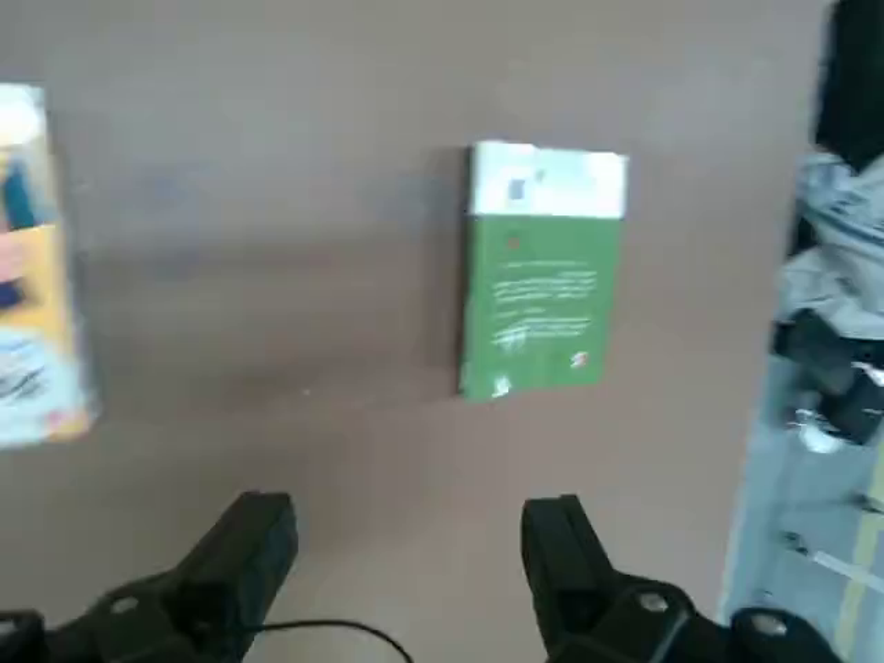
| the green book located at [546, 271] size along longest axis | 24.0 cm. |
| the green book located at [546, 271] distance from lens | 53.1 cm. |
